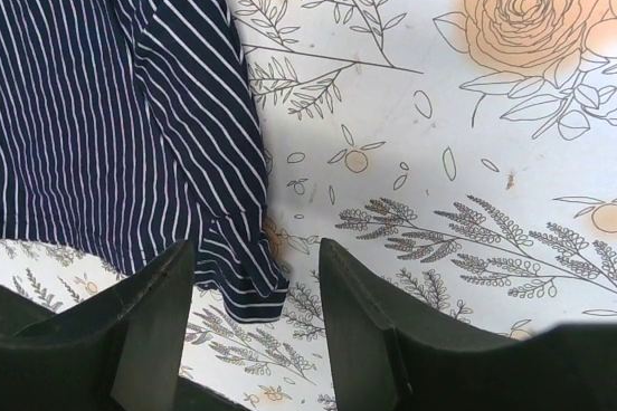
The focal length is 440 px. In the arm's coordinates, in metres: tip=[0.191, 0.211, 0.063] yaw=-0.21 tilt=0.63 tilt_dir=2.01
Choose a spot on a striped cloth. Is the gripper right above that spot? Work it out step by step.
Striped cloth: pixel (88, 40)
Where the gripper would land: (304, 197)
Gap right in the picture ≈ -0.104 m
Gap up in the picture ≈ 0.064 m
Picture right, in the arm's axes = (cos(yaw), sin(yaw)) = (cos(-0.21), sin(-0.21)) = (0.978, -0.208)
Picture up, in the arm's axes = (-sin(yaw), cos(yaw)) = (0.208, 0.978)
Move = gap right × picture right + gap up × picture up = -0.104 × (0.978, -0.208) + 0.064 × (0.208, 0.978) = (-0.088, 0.084) m
New position = tip + move = (0.191, 0.211) + (-0.088, 0.084) = (0.103, 0.295) m
Distance to move = √((-0.088)² + 0.084²) = 0.122 m
Lined up (within 0.02 m)? 0.122 ≥ 0.02, so no
